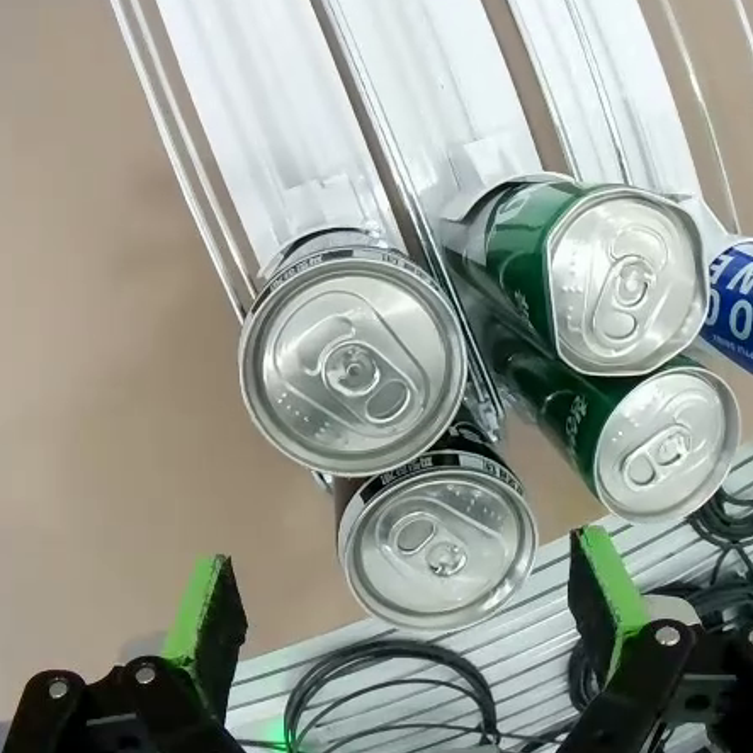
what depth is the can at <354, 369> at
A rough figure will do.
~6 in
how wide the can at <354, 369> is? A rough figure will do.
~2 in
